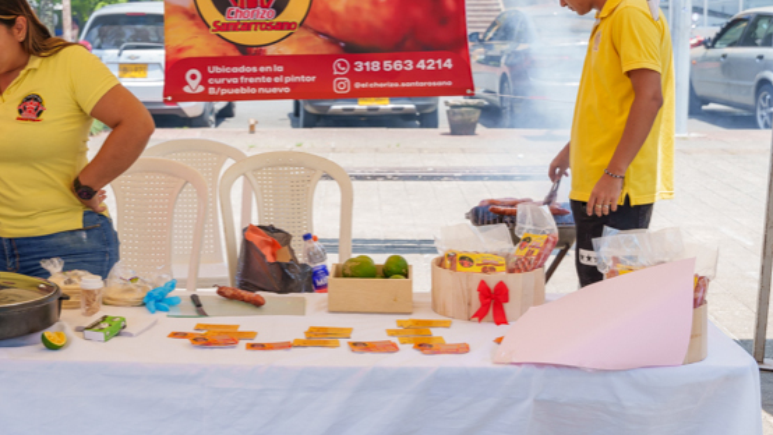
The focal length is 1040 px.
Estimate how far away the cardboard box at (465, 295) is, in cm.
275.2
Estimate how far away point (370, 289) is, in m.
2.822
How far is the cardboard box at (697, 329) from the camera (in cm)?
238.5
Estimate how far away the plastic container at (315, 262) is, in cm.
347.3
